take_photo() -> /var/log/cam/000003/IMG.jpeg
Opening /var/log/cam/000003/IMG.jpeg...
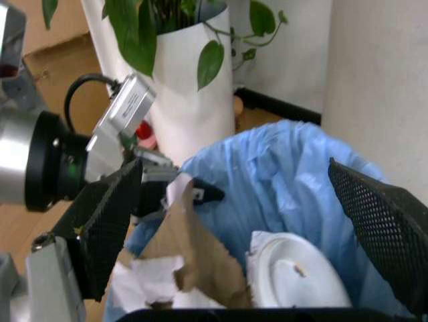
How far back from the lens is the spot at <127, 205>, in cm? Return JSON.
{"value_cm": 10.0}
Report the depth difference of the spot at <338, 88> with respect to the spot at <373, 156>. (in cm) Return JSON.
{"value_cm": 5.2}
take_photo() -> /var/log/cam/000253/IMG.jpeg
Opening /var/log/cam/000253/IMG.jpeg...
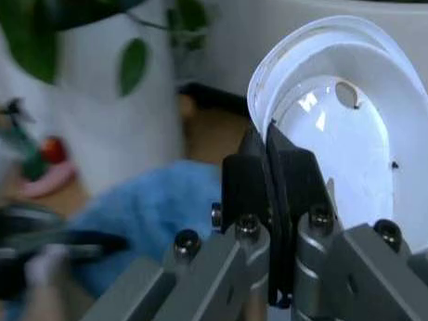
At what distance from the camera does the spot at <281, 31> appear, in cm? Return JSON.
{"value_cm": 32.0}
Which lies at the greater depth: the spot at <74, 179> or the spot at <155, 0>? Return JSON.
{"value": "spot at <74, 179>"}
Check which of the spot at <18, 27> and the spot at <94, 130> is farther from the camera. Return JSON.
{"value": "spot at <94, 130>"}
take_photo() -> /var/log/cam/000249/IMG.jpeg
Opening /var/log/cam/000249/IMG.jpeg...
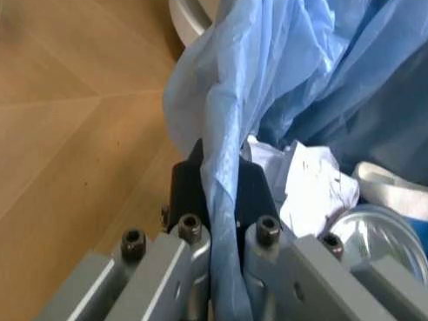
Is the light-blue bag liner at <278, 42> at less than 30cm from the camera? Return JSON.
{"value": true}
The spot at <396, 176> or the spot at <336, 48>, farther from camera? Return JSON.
{"value": "spot at <396, 176>"}
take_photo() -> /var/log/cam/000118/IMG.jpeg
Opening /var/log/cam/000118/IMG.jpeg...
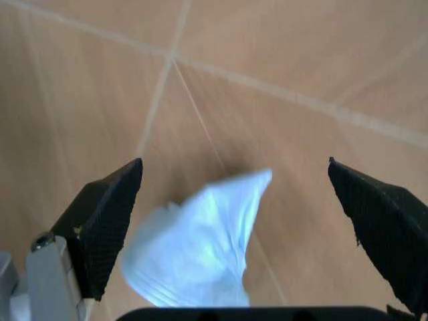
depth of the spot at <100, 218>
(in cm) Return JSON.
{"value_cm": 7.7}
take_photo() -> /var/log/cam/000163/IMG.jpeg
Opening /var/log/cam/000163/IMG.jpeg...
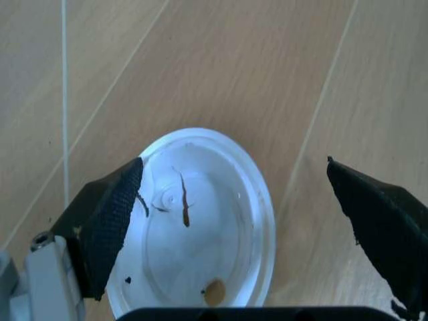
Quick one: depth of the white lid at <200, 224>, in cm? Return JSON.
{"value_cm": 12.9}
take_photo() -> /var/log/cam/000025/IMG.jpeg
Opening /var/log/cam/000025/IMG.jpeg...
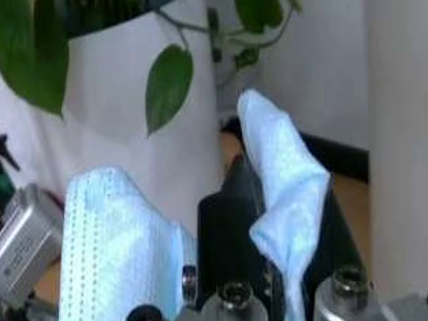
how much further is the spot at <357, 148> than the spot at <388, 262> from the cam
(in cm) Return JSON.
{"value_cm": 58.2}
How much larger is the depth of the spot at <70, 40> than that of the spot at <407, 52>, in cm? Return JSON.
{"value_cm": 33.6}
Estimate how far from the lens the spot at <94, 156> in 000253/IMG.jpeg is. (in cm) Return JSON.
{"value_cm": 84.1}
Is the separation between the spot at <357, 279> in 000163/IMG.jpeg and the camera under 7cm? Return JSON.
{"value": false}
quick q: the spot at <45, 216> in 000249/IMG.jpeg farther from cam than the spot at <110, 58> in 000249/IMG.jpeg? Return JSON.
{"value": false}
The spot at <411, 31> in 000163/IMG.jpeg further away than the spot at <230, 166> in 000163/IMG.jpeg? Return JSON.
{"value": true}
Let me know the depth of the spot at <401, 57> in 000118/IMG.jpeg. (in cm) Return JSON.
{"value_cm": 28.8}
